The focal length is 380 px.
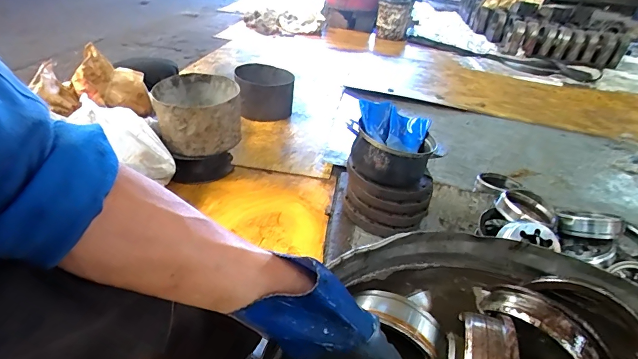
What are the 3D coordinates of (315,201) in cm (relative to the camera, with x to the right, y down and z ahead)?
(-1.1, 7.4, 131.3)

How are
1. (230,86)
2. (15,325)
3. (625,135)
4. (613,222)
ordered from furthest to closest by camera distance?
(625,135) > (230,86) > (613,222) > (15,325)

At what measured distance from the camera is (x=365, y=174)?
3.619ft

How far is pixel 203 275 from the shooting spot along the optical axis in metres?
0.34

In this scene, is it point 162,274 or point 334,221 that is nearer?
point 162,274

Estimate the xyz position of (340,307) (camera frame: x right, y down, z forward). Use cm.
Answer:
(2.0, 11.9, 35.9)

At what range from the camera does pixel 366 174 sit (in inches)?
43.38

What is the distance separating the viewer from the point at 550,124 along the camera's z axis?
2103 millimetres

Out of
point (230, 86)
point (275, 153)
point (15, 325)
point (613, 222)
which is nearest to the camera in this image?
point (15, 325)

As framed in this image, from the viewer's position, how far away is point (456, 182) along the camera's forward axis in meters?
1.50

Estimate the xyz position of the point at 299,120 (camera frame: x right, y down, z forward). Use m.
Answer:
(-0.092, -0.284, 1.855)

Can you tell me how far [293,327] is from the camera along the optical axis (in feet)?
1.18

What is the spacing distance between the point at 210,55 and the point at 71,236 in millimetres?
2383

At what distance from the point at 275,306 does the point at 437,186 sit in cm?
113.7

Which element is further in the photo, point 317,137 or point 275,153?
point 317,137

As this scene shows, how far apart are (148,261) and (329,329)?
17.4cm

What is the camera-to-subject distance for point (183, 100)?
4.603 ft

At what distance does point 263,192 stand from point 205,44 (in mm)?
1743

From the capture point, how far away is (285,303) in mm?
345

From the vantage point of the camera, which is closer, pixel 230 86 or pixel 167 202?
pixel 167 202

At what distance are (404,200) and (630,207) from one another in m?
0.93

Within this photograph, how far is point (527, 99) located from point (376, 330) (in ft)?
7.71

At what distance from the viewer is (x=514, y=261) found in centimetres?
58.4
